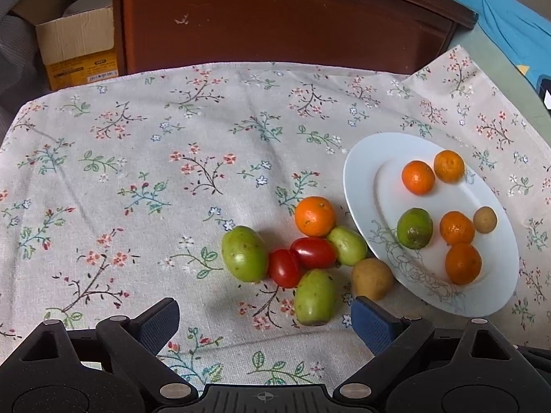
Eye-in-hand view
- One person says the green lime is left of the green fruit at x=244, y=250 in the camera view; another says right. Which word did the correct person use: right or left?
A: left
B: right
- B: right
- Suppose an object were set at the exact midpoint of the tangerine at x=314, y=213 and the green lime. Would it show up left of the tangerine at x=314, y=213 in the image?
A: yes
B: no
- B: no
